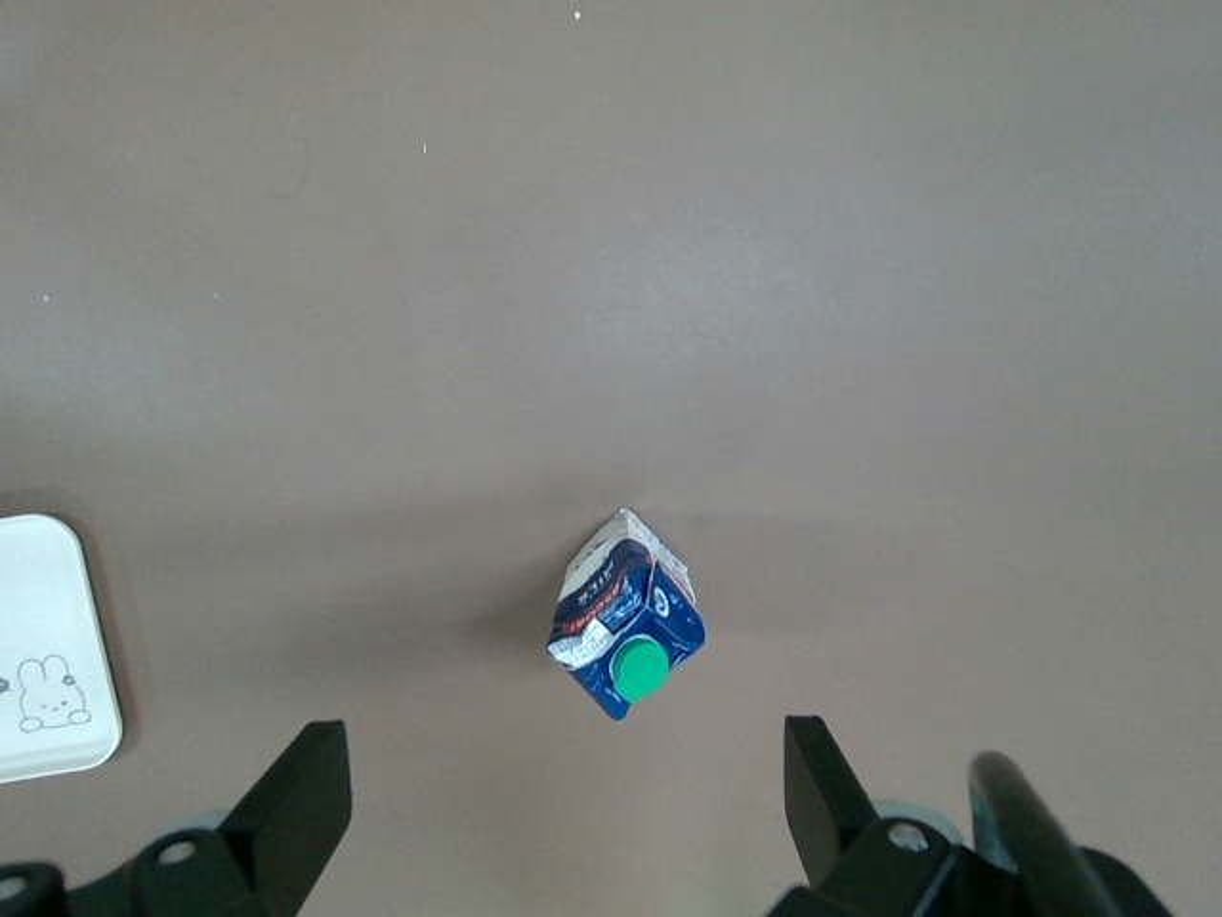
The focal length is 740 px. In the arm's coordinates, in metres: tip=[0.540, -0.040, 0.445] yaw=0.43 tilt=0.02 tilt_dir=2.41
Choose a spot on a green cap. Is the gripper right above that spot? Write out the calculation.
Green cap: pixel (642, 663)
Going straight down, the gripper lands at: (601, 480)
Gap right in the picture ≈ 0.026 m
Gap up in the picture ≈ -0.080 m
Picture right, in the arm's axes = (cos(yaw), sin(yaw)) = (cos(0.43), sin(0.43)) = (0.909, 0.417)
Picture up, in the arm's axes = (-sin(yaw), cos(yaw)) = (-0.417, 0.909)
Move = gap right * picture right + gap up * picture up = 0.026 * (0.909, 0.417) + (-0.080) * (-0.417, 0.909) = (0.057, -0.062) m
Target = tip + move = (0.540, -0.040) + (0.057, -0.062) = (0.597, -0.102) m
Distance to move = sqrt(0.057^2 + (-0.062)^2) = 0.084 m
Lined up (within 0.02 m)? 0.084 >= 0.02, so no
